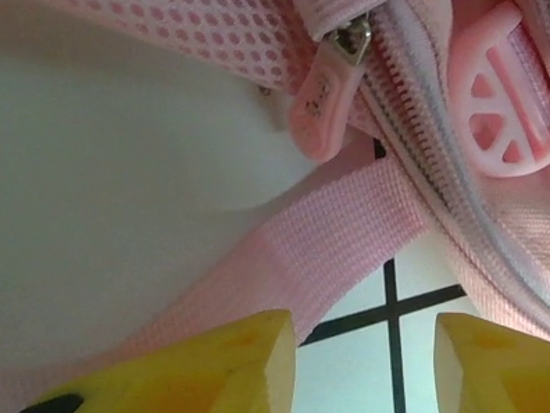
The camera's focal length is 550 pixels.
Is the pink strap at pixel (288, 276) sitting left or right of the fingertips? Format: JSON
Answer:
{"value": "left"}
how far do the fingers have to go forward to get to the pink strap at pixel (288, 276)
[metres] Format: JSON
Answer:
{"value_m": 0.024}
